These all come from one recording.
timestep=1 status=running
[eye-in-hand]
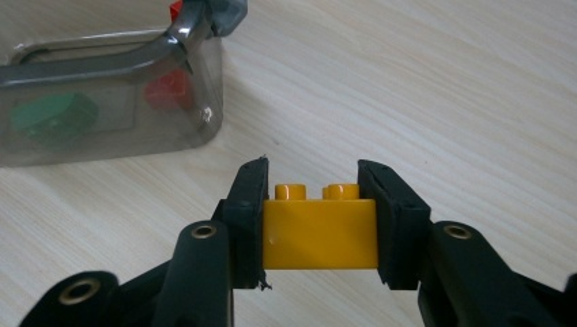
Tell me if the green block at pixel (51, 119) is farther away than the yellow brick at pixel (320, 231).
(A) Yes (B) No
(A) Yes
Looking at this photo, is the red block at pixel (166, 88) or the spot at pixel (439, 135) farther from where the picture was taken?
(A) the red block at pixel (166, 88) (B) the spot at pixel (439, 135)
(B) the spot at pixel (439, 135)
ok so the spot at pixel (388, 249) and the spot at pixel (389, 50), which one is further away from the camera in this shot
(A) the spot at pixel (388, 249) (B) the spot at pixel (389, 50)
(B) the spot at pixel (389, 50)
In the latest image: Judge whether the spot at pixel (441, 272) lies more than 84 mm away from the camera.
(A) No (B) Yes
(A) No
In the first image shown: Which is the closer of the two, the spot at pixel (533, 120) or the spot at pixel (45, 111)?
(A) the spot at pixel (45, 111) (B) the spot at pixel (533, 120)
(A) the spot at pixel (45, 111)
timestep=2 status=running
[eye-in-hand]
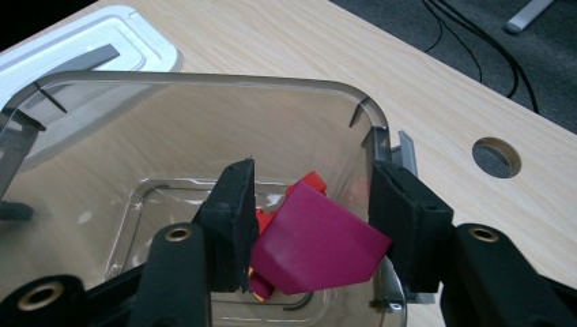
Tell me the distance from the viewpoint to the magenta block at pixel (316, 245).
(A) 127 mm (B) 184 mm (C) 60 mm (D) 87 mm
(D) 87 mm
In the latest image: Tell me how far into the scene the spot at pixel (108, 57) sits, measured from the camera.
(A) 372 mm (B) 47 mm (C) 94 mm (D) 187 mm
(A) 372 mm
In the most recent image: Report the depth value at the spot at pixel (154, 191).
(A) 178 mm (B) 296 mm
(B) 296 mm
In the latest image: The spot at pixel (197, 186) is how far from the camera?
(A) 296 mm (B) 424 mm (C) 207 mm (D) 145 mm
(A) 296 mm
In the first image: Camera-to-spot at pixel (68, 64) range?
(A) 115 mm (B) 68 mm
(A) 115 mm
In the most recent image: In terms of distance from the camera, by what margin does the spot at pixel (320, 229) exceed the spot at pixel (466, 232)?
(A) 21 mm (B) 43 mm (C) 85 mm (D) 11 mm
(A) 21 mm
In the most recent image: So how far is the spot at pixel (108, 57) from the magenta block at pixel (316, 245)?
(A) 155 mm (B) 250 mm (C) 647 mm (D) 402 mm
(D) 402 mm
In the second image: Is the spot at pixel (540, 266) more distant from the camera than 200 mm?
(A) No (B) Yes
(B) Yes
